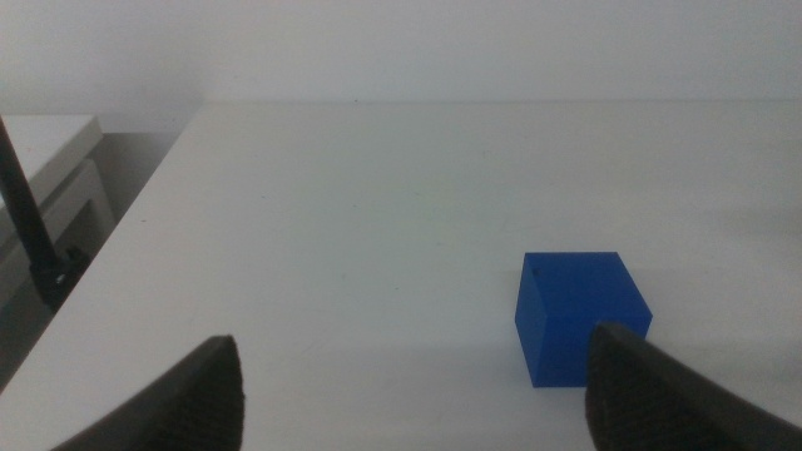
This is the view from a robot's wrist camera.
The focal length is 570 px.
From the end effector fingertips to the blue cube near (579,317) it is 7 inches.
